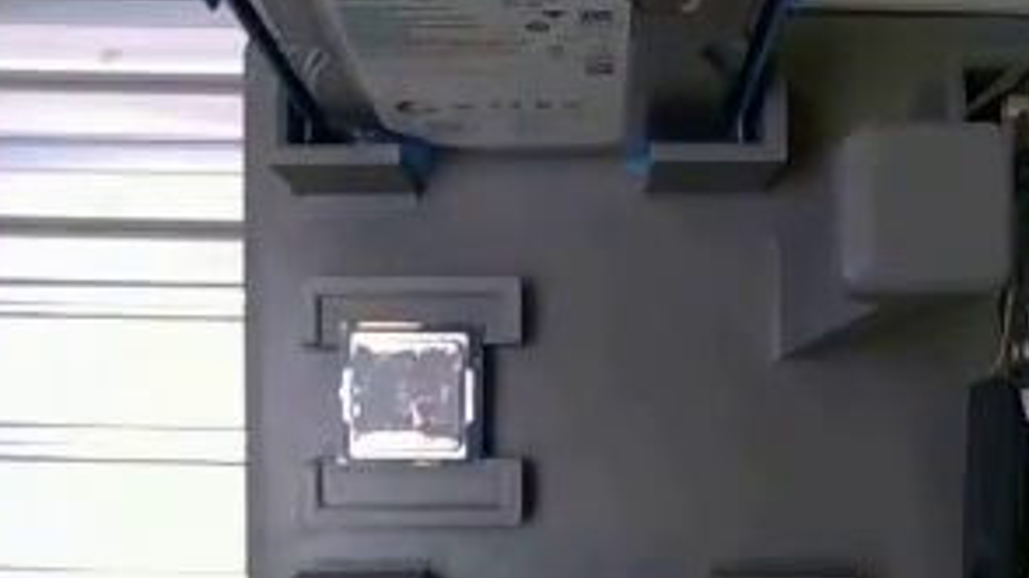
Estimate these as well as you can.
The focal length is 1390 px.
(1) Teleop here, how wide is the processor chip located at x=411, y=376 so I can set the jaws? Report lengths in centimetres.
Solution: 3.5
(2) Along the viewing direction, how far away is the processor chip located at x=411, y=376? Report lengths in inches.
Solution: 14.0
